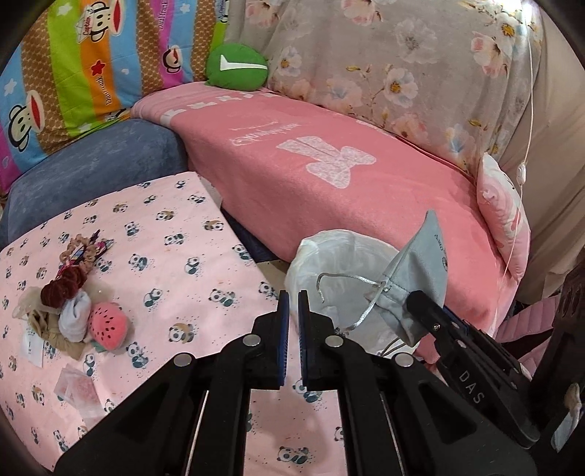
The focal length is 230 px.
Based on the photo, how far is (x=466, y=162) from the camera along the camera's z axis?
730 millimetres

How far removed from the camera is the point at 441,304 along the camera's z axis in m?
0.14

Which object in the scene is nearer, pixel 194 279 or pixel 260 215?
pixel 194 279

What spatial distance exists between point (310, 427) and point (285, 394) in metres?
0.05

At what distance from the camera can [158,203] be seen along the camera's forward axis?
0.39 meters

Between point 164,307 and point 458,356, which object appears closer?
point 458,356

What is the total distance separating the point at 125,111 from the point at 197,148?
1.898 feet

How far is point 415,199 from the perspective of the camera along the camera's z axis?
0.52 metres

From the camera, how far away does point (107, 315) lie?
0.19 meters

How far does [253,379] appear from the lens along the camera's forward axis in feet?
0.21

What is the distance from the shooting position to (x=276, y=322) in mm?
88

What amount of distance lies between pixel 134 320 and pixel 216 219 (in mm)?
228

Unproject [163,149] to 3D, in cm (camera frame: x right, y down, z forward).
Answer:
(-44.7, -30.3, 63.8)

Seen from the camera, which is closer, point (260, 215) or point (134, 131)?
point (260, 215)

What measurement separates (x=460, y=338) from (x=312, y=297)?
1.343 feet

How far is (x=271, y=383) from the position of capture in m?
0.06

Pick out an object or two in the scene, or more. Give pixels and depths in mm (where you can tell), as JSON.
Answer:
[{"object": "white sock", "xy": [75, 317]}, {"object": "white tag", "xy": [33, 344]}, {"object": "beige cloth", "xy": [51, 337]}, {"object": "watermelon plush", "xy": [110, 324], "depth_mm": 188}, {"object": "clear wrapper", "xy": [79, 390]}, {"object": "maroon scrunchie", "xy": [64, 287]}]

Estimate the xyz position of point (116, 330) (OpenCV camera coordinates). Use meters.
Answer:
(-0.210, 0.110, 0.188)
